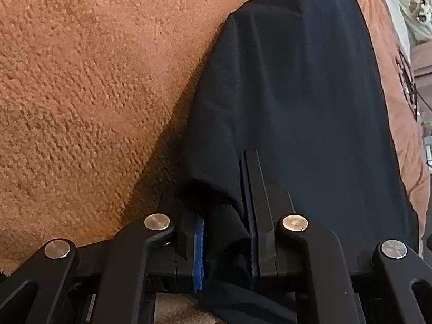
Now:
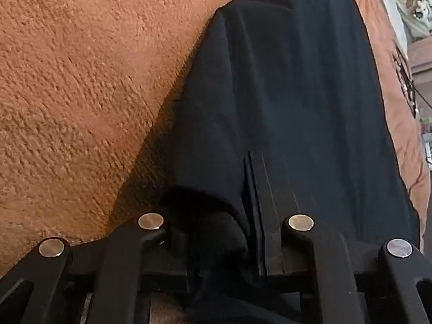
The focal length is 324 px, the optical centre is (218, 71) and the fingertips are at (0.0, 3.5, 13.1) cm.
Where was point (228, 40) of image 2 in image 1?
[240, 44]
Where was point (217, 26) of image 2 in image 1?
[230, 30]
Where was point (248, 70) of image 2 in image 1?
[258, 73]
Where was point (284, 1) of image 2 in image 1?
[292, 6]
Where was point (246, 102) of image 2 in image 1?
[257, 100]
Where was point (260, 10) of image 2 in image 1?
[270, 15]
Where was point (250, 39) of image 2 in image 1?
[261, 43]
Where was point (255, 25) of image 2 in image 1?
[265, 29]
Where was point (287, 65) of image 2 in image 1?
[296, 68]
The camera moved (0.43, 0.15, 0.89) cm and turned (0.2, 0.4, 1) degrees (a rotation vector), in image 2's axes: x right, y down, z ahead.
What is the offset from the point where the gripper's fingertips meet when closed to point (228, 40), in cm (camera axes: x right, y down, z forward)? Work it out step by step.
Match in image 1: (240, 44)
Lens distortion: small
Corrected for the turn = (240, 44) rotated by (-0.2, -0.4, -1) degrees = (237, 45)
Disparity in x = 237 - 228 = 9 px, too small to triangulate
Estimated depth ≈ 15.6 cm
Right of the camera = (x - centre x) * depth / focal length = (228 - 218) * 15.6 / 324 = 0.5 cm
Down from the camera = (y - centre y) * depth / focal length = (40 - 71) * 15.6 / 324 = -1.5 cm
From the fingertips = (right, down, depth) - fingertips = (0.5, -1.5, 15.6) - (0.0, 3.5, 13.1) = (0.5, -5.0, 2.5) cm
Would the fingertips close on that exact spot? no
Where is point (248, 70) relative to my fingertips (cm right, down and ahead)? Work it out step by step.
Match in image 1: (258, 73)
Lens distortion: small
Corrected for the turn = (258, 73) rotated by (-0.2, -0.4, -1) degrees = (256, 73)
Disparity in x = 256 - 248 = 8 px, too small to triangulate
Estimated depth ≈ 15.0 cm
Right of the camera = (x - centre x) * depth / focal length = (248 - 218) * 15.0 / 324 = 1.4 cm
Down from the camera = (y - centre y) * depth / focal length = (70 - 71) * 15.0 / 324 = 0.0 cm
From the fingertips = (right, down, depth) - fingertips = (1.4, 0.0, 15.0) - (0.0, 3.5, 13.1) = (1.4, -3.5, 1.9) cm
Would the fingertips close on that exact spot? no
